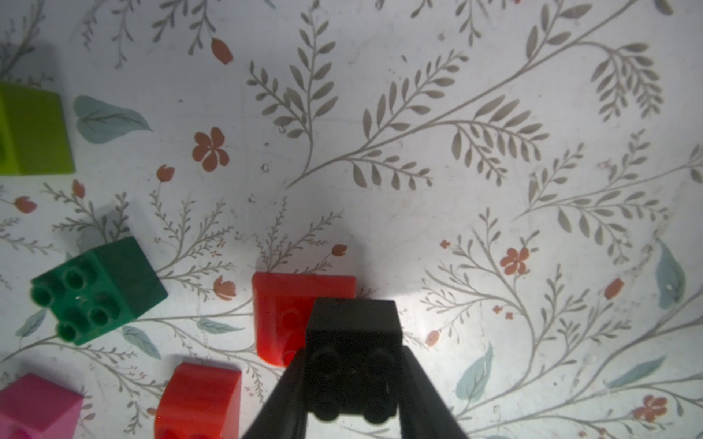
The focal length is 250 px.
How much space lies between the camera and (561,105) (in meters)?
0.10

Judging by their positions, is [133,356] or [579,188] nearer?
[579,188]

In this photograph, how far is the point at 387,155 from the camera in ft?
0.34

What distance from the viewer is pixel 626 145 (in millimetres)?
100

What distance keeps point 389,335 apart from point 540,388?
102 mm

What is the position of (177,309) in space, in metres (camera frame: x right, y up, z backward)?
(-0.086, -0.042, -0.120)

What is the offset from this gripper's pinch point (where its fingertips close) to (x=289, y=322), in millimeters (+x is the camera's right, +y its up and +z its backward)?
(-27, 8, -12)

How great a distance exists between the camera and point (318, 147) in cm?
10.4

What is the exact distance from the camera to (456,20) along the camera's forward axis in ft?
0.31

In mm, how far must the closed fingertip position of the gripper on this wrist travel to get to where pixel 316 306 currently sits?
23

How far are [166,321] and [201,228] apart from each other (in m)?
0.05

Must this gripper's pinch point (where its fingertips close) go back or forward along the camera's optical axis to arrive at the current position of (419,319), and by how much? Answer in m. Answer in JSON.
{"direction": "forward", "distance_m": 0.022}

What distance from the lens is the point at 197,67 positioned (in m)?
0.10

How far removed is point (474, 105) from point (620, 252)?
0.09 metres

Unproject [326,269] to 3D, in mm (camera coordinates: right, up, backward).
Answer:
(-12, -22, -114)

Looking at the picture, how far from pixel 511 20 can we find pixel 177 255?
16.8 cm

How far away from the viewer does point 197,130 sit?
0.341 ft

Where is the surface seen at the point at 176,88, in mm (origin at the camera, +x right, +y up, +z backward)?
(-72, 50, -101)

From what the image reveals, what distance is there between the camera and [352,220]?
109mm

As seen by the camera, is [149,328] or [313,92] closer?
[313,92]

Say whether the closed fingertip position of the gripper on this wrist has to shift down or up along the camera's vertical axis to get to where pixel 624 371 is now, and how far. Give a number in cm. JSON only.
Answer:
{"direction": "down", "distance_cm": 2.0}

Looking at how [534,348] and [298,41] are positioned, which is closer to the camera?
[298,41]

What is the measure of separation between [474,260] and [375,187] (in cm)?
5.5

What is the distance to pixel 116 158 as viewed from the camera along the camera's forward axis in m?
0.11

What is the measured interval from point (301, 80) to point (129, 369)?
161 millimetres
